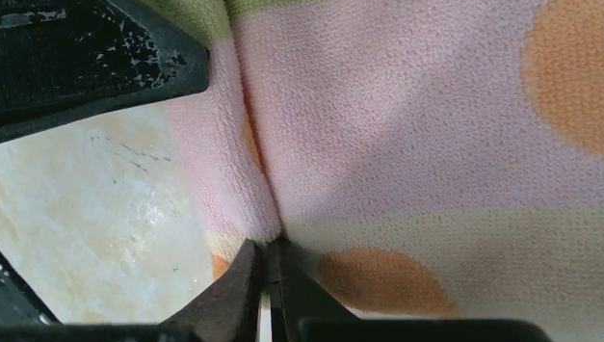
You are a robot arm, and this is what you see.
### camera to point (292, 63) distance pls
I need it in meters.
0.117 m.

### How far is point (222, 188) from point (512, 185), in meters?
0.083 m.

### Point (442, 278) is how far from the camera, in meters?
0.115 m.

